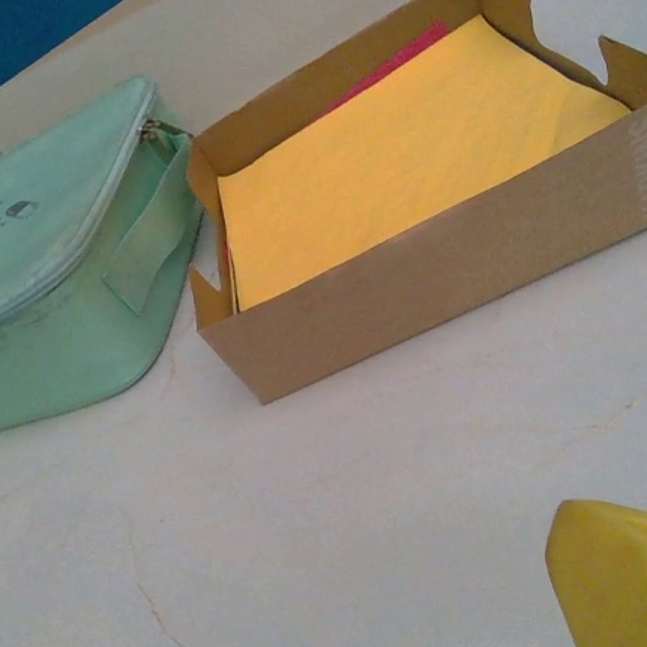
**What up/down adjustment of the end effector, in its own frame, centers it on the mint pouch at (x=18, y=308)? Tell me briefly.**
The gripper should go 0.062 m down.

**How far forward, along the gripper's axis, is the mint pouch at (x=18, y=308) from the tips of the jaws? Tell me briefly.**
0.217 m from the fingertips.

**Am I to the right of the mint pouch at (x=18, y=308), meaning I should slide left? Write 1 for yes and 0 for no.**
1

